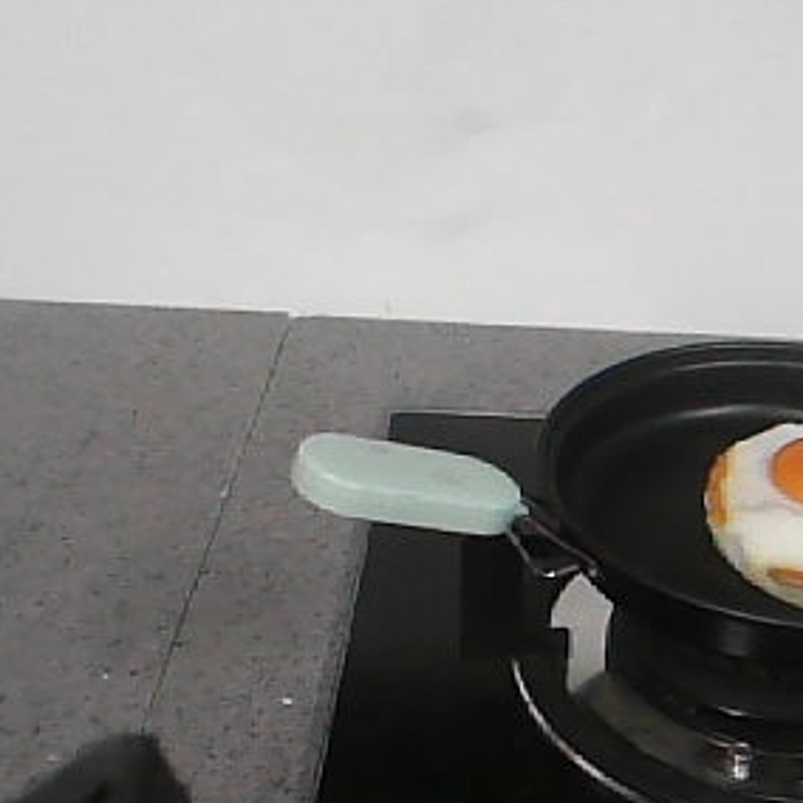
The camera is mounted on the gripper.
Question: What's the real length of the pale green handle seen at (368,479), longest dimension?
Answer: about 6.5 centimetres

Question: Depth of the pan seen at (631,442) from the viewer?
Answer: about 48.0 centimetres

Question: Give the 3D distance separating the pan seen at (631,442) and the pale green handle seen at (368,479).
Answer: about 13.4 centimetres

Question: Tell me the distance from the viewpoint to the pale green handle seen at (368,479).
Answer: about 37.0 centimetres

